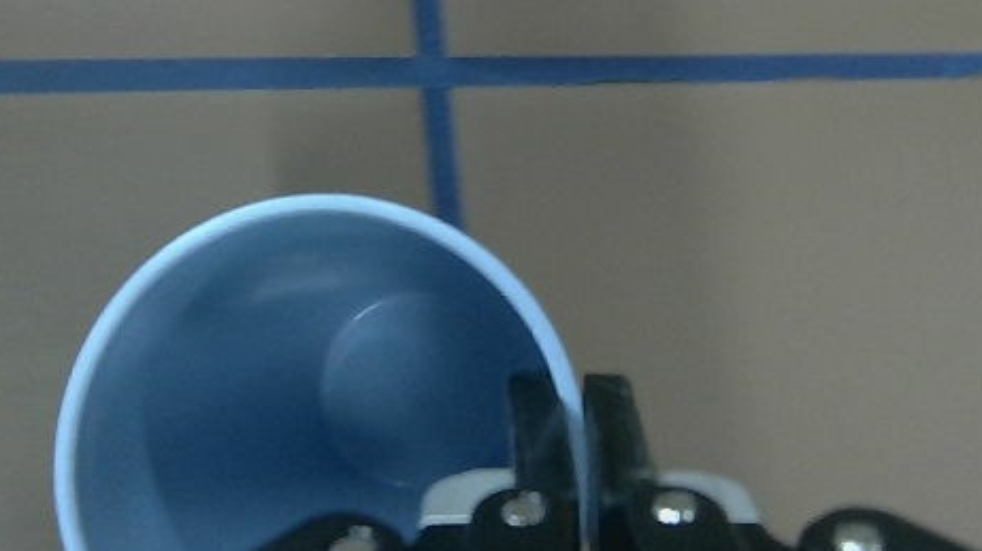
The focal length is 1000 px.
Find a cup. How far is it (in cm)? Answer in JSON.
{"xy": [309, 360], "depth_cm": 23.8}
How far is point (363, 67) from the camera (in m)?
0.295
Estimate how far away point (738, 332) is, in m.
0.299
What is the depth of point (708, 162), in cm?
29.8
